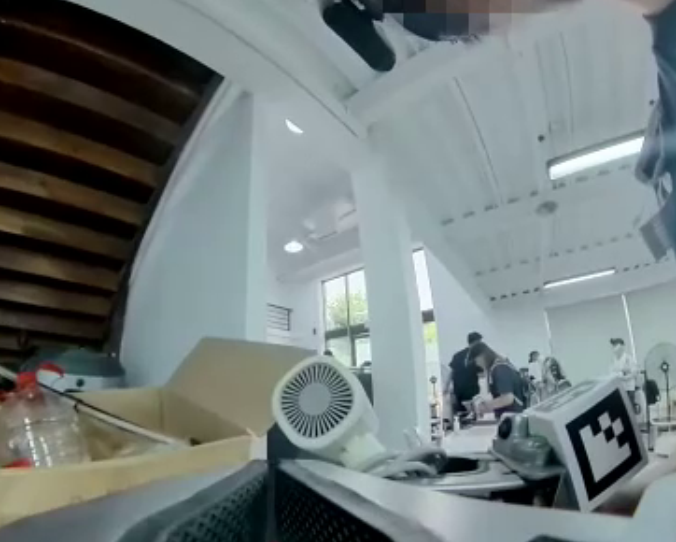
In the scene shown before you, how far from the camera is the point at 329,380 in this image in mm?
201

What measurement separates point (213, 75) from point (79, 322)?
207.3 cm

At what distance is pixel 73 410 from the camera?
0.473 metres

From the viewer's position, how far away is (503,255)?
170.67 inches

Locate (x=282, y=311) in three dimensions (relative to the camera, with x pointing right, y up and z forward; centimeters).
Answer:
(-114.2, -83.5, 580.7)

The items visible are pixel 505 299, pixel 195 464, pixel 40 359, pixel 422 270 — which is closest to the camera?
pixel 195 464

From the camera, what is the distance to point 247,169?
3.789ft

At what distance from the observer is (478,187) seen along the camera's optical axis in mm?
2776

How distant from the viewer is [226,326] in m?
0.944

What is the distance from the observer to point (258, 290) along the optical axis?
967 mm

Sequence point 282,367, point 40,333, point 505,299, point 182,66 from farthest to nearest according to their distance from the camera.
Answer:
point 505,299
point 40,333
point 182,66
point 282,367

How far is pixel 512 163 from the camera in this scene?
96.44 inches

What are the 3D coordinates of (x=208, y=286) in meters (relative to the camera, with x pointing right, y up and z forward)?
(-0.548, -0.057, 1.114)

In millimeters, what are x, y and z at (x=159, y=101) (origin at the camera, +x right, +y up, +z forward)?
(-916, 989, 1282)

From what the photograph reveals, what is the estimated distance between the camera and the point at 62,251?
4.466 feet

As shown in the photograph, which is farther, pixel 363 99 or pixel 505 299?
pixel 505 299

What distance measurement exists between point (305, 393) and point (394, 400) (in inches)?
54.97

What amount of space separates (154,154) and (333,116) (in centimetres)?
107.6

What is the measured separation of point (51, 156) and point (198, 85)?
922 millimetres

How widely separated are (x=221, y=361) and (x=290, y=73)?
139.6 centimetres

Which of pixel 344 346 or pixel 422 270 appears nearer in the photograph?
pixel 344 346

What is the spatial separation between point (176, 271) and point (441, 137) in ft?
7.033

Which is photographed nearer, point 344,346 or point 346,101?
point 346,101
